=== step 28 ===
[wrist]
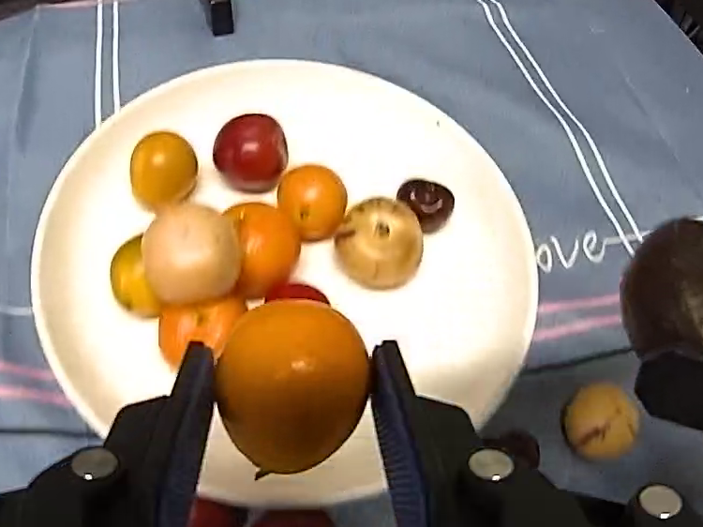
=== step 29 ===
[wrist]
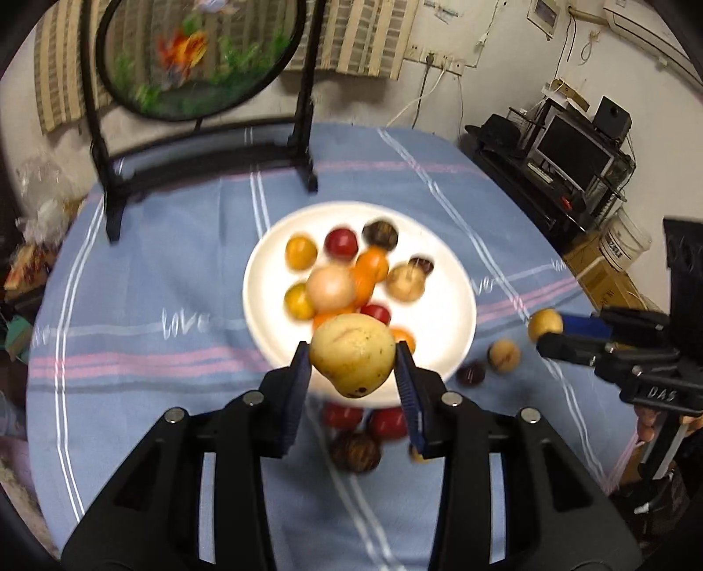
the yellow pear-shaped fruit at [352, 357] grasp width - 1.3 inches
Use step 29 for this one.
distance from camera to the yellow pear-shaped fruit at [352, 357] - 4.0 inches
